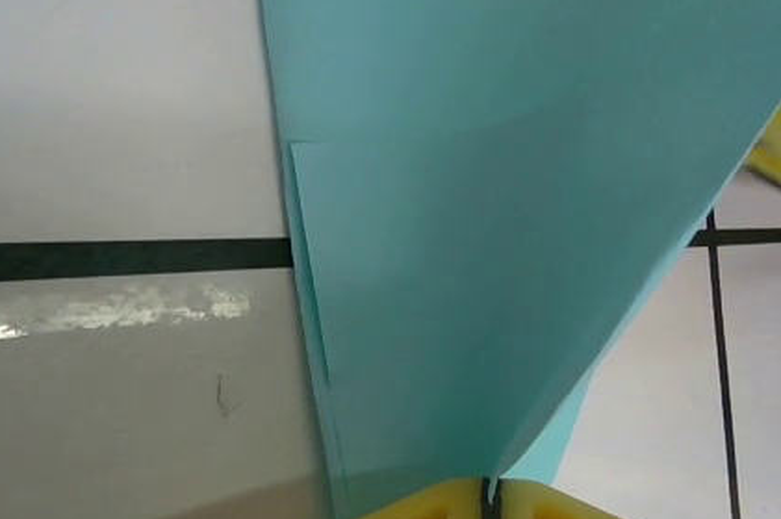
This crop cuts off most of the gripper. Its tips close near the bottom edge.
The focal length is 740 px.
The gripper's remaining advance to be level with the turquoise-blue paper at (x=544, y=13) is 55 millimetres.
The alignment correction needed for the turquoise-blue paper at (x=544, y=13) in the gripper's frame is 9 millimetres to the right and 54 millimetres up.
